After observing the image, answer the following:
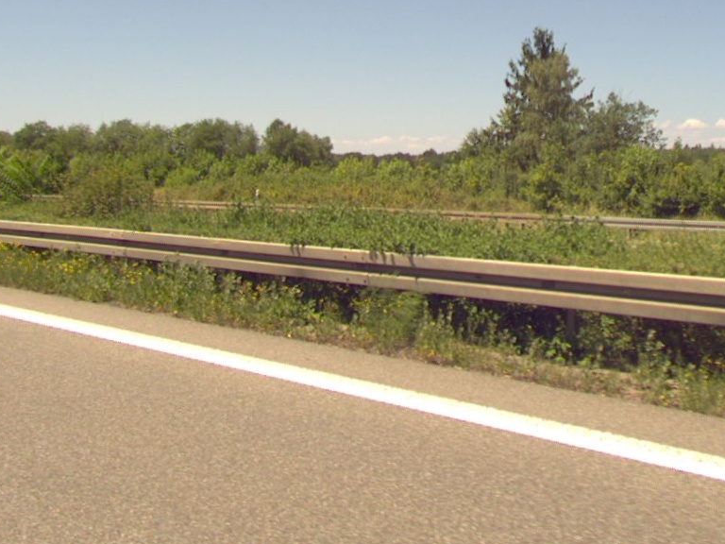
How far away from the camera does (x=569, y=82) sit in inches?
2782

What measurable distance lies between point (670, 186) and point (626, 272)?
97.2ft

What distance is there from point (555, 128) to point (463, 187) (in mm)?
24534

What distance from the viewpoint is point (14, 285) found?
11877 mm

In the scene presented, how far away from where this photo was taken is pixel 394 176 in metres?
47.1

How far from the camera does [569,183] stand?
39.3m

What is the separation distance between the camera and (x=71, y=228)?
11894 mm

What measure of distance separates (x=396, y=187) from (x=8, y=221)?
31.7 metres

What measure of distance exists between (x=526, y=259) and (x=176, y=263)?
164 inches

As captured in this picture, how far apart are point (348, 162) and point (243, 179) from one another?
6.18 meters

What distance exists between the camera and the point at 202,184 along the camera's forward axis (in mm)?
59631

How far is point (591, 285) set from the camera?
21.6ft

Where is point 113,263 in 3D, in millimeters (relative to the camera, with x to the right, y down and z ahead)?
(-2811, -117, 11091)

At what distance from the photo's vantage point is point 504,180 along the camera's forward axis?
41.3 metres

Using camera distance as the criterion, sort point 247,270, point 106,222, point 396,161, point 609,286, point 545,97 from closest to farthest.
point 609,286 → point 247,270 → point 106,222 → point 396,161 → point 545,97

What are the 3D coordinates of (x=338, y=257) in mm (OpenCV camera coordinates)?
(-197, -130, 8317)

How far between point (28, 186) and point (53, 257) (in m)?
4.45

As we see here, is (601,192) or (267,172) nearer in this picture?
(601,192)

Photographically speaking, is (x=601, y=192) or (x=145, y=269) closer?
(x=145, y=269)

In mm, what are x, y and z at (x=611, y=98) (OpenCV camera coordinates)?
(14008, -9394, 51241)

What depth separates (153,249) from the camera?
35.1 feet

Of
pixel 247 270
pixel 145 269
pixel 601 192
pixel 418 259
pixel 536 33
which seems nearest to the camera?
pixel 418 259

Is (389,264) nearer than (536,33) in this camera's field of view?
Yes
